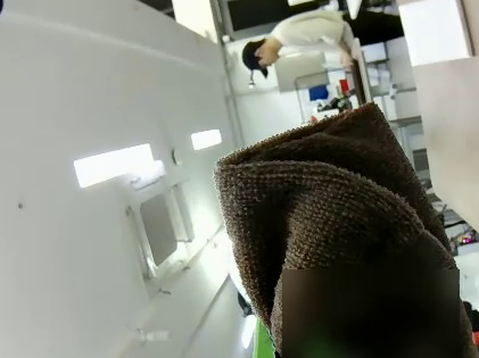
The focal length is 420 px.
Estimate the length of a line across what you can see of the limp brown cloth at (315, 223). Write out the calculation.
Physical span ≈ 6.4 cm
Edges: (236, 261), (415, 176)
Span in the image = sqrt((415 - 236)^2 + (261 - 176)^2) = 198 px
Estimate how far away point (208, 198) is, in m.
4.31
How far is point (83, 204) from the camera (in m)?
2.33
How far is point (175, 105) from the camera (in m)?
3.88
